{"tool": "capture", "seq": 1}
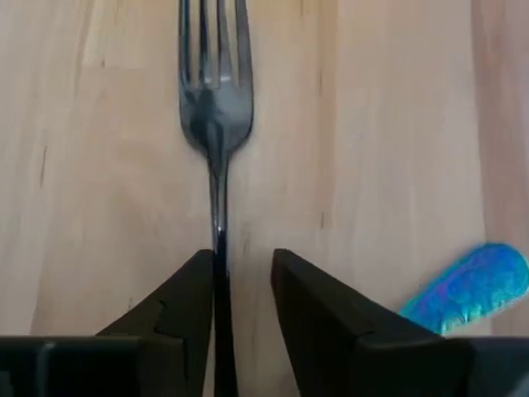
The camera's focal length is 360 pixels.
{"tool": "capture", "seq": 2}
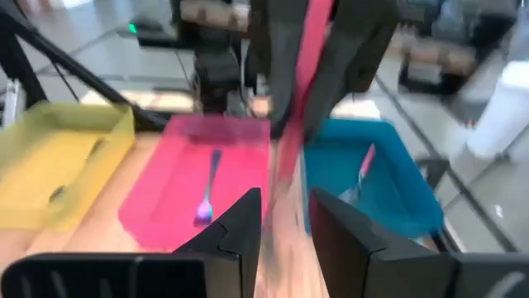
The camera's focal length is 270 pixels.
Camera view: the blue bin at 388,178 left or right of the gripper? right
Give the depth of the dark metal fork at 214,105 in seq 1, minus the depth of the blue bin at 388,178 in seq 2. -389 millimetres
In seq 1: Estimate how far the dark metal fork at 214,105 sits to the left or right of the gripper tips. 10 millimetres to the left
